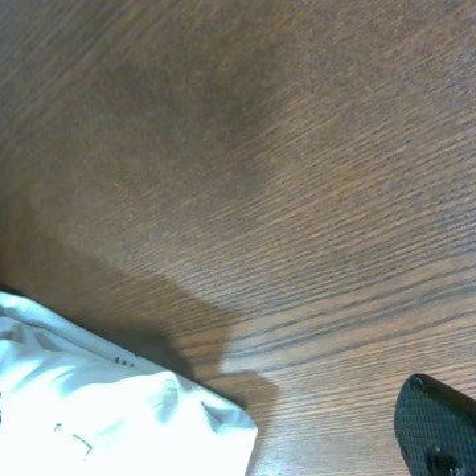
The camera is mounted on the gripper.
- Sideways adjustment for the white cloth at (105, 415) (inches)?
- It's 1.9 inches left.
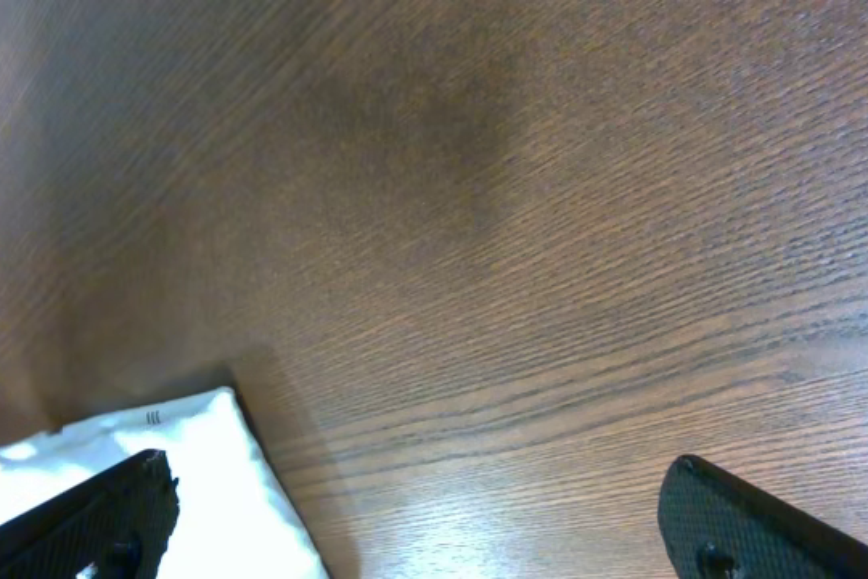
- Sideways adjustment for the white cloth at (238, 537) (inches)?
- It's 4.2 inches left.
